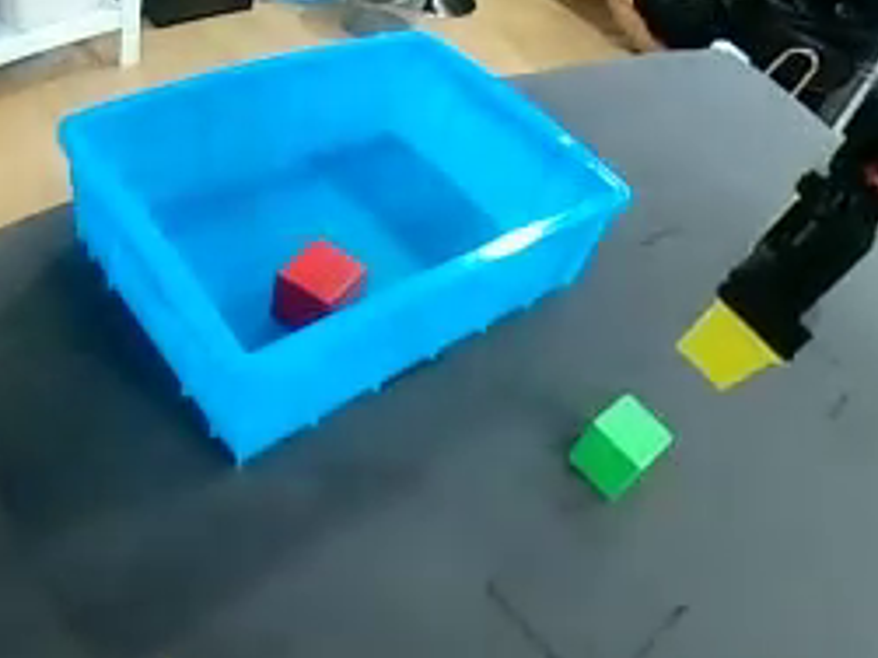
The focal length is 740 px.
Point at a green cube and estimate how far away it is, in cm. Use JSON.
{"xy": [620, 442], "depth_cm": 31.3}
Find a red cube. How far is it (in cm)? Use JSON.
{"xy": [316, 278], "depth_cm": 31.0}
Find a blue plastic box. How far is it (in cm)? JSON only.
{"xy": [386, 148], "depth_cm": 42.4}
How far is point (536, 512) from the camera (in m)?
0.316
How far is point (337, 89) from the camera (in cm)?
37.2
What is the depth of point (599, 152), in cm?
50.1
